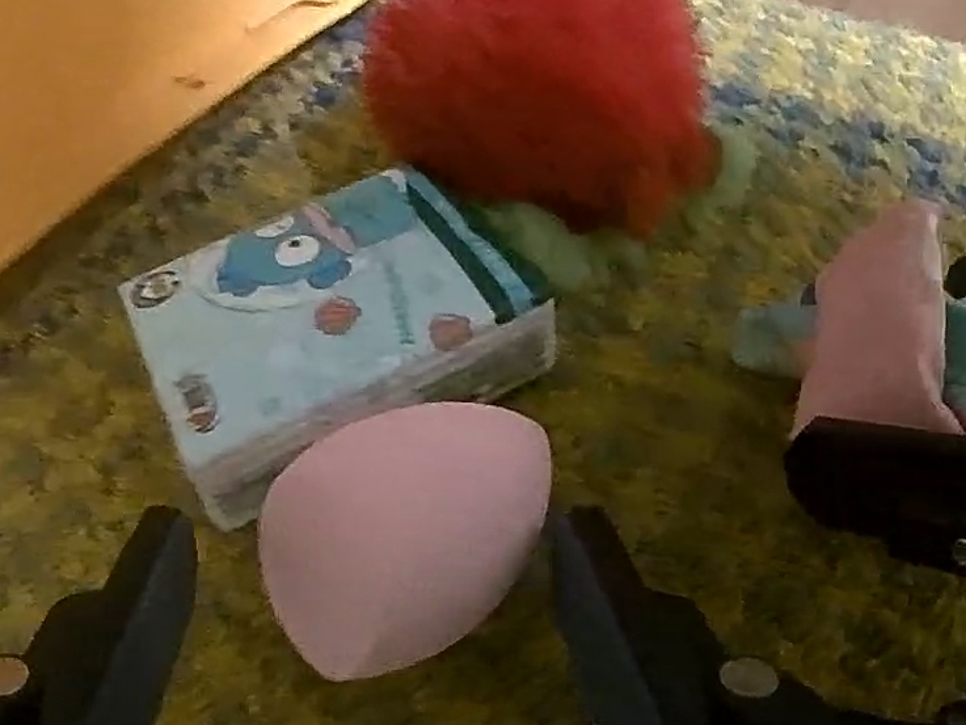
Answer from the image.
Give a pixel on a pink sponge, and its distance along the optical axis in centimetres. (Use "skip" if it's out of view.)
(396, 555), 10.6 centimeters
